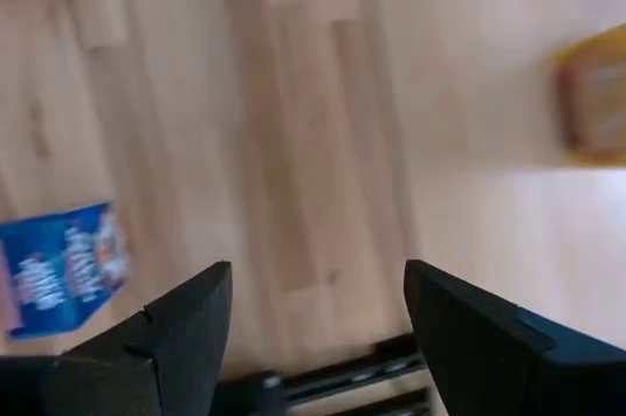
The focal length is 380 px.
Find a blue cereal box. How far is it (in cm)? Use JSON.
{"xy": [57, 262], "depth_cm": 22.9}
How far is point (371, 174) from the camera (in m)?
0.374
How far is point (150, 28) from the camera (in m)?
0.332
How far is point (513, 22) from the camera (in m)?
0.221
